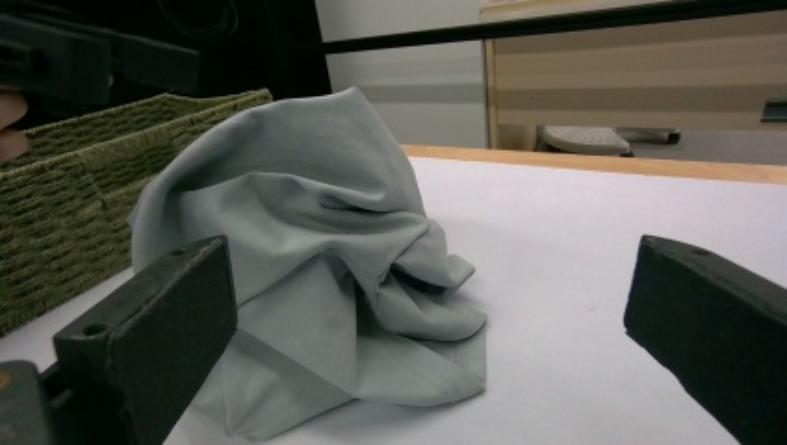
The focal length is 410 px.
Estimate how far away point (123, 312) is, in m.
0.064
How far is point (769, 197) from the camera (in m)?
0.339
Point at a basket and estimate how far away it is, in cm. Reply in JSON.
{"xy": [73, 184], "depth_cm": 35.7}
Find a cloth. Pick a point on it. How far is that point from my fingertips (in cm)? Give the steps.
Where the fingertips would meet: pixel (424, 245), depth ~ 11.2 cm
Cloth: pixel (336, 204), depth ~ 22.6 cm
Forward = object depth - fingertip depth = 22.6 - 11.2 = 11.4 cm
Right of the fingertips ~ -4.0 cm
Down from the fingertips ~ -1.6 cm
Distance = sqrt(forward**2 + right**2 + down**2) = sqrt(11.4**2 + (-4.0)**2 + (-1.6)**2) = 12.2 cm
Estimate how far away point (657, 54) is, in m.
1.173
